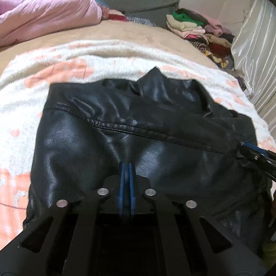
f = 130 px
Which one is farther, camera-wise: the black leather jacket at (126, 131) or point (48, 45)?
point (48, 45)
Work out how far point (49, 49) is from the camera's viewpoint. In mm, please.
263 millimetres
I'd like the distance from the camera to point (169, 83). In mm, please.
268 millimetres
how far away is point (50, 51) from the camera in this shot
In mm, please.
256 millimetres
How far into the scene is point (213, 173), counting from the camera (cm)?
14.6 centimetres
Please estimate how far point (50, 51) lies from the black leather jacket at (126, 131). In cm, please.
37.0 centimetres
